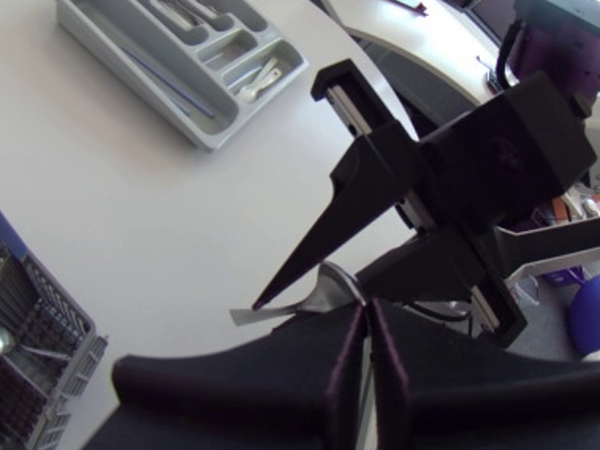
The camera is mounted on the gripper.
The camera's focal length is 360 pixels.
**Question:** Is the point at (556,160) or is the point at (521,206) the farther one from the camera?
**Answer:** The point at (521,206)

**Question:** I'd like the distance from the camera to the point at (415,344).
**Answer:** 6.1 cm

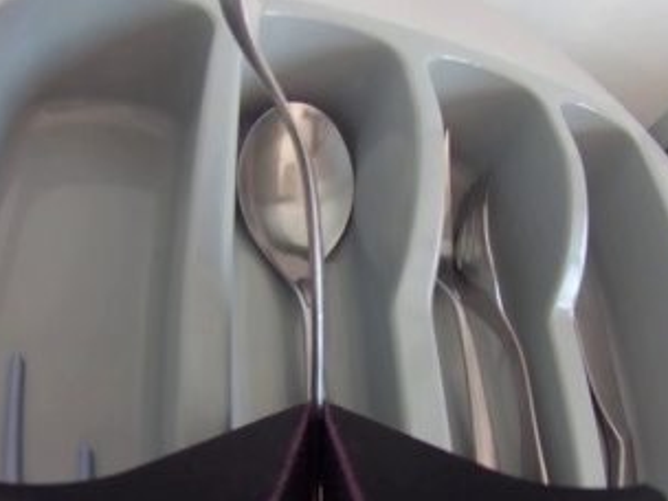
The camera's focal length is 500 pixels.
**Question:** Is the point at (16,374) or is the point at (647,480) the farther one from the camera?
**Answer:** The point at (647,480)

**Question:** I'd like the distance from the camera to the point at (660,104).
**Answer:** 64.4 cm

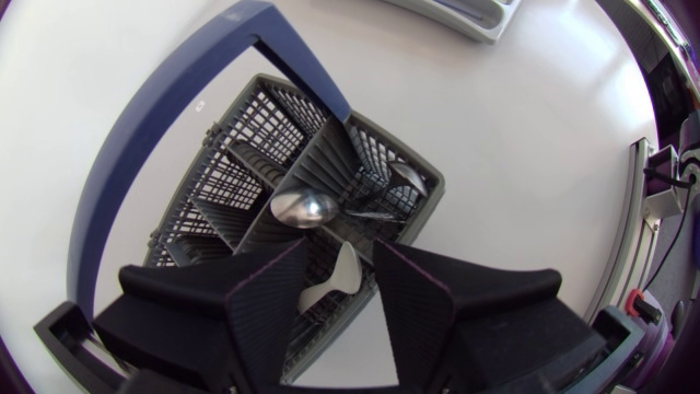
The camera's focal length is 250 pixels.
**Question:** Is the steel spoon located at (304,206) or is the blue handle located at (133,113) the farther one from the camera?
**Answer:** The steel spoon

**Question:** I'd like the distance from the camera to the point at (438,155).
**Answer:** 23.8 cm

